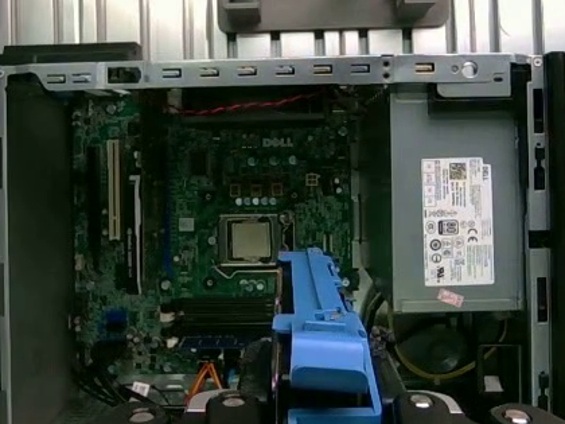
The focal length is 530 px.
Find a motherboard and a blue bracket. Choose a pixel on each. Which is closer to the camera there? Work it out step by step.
Motherboard: at (190, 202), depth ≈ 46.5 cm
Blue bracket: at (330, 350), depth ≈ 12.9 cm
Depths: 12.9 < 46.5
Closer to the camera: blue bracket
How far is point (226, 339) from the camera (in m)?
0.450
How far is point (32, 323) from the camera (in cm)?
36.2
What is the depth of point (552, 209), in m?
0.311
